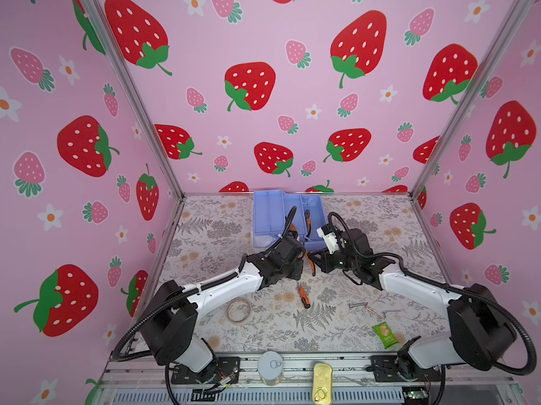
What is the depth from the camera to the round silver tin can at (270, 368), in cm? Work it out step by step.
Physical size ≈ 7.2 cm
Edge pixels: (257, 368), (282, 368)
Size in the image = 282 - 257 = 25 px
Focal length ≈ 250 px
Distance from the camera = focal length * physical size / size in the image = 250 * 7.2 / 25 = 72.0 cm
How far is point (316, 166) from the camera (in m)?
1.161
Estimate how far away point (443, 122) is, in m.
0.989
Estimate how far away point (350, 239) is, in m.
0.660
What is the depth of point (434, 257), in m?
1.022
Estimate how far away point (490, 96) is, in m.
0.821
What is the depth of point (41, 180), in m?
0.564
